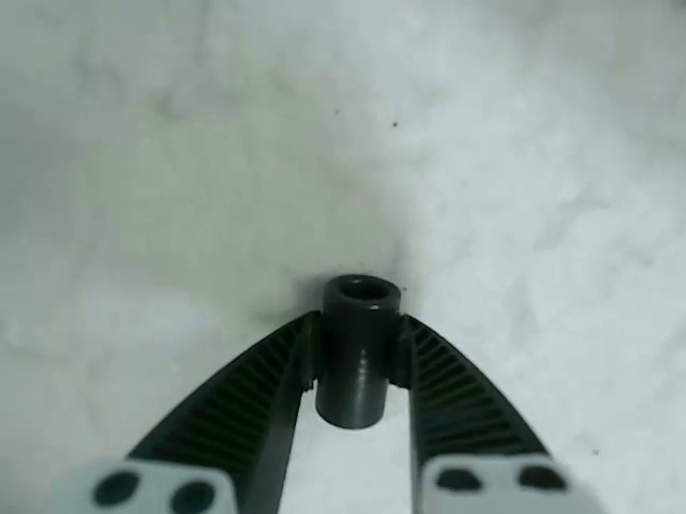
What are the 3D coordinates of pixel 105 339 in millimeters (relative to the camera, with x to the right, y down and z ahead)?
(-71, 24, 140)

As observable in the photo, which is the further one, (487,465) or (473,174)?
(473,174)

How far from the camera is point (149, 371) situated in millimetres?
144

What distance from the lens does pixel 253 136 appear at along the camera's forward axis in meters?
0.121

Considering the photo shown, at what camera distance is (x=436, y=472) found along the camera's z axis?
0.253 feet

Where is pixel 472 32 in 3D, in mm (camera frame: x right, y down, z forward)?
(28, -53, 113)

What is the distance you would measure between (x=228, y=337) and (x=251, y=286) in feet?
0.059

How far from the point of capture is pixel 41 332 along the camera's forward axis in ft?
0.453

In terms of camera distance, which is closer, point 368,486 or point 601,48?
point 601,48

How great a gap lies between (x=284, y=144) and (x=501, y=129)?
0.054 metres

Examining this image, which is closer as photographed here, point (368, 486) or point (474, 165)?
point (474, 165)

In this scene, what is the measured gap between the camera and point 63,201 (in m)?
0.125

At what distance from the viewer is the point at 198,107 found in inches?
4.67

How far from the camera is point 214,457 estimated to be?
0.084 meters

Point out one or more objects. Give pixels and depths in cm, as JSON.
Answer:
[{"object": "sleeve", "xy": [356, 364], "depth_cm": 12.4}]

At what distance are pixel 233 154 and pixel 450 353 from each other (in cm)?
7.2

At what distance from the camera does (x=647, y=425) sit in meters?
0.153
